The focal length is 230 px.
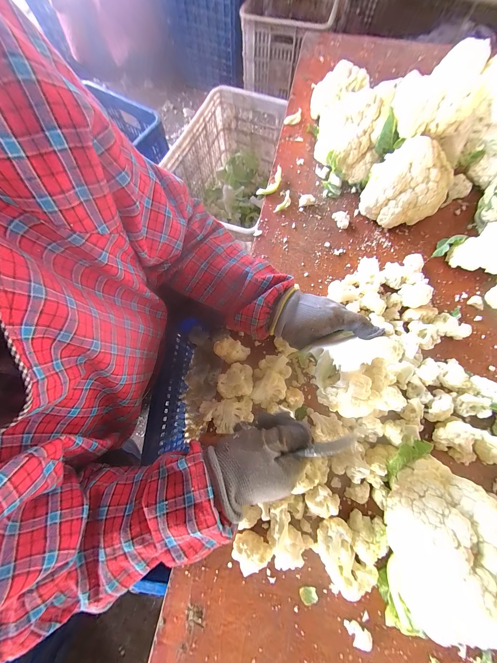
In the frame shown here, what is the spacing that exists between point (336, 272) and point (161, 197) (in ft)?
1.14

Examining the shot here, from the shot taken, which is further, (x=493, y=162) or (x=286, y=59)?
(x=286, y=59)

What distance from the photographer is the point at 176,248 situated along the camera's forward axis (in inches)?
11.00

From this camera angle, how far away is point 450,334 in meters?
0.40

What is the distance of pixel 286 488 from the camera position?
0.667 ft

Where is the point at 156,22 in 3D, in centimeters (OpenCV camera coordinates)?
(-42.3, -142.2, 106.4)

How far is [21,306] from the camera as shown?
0.14 metres

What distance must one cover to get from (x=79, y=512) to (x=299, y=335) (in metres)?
0.27

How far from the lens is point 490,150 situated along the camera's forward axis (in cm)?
45.3

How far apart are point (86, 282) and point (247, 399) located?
26.3 centimetres

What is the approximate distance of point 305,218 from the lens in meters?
0.51

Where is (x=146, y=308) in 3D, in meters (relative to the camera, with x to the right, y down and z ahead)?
(-0.129, -0.029, 0.290)

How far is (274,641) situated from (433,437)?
0.35 m

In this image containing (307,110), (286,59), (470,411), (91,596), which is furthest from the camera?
(286,59)

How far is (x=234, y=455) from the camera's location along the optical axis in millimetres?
211

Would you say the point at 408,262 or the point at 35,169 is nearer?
the point at 35,169

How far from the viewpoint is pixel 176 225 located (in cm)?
26.5

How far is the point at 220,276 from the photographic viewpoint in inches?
11.55

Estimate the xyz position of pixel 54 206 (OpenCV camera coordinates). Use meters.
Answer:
(-0.124, -0.079, 0.147)

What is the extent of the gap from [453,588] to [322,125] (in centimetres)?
84.6

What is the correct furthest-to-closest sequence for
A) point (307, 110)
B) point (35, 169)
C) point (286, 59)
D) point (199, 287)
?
1. point (286, 59)
2. point (307, 110)
3. point (199, 287)
4. point (35, 169)

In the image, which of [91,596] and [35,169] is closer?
[35,169]

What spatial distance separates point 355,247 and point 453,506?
43.4cm
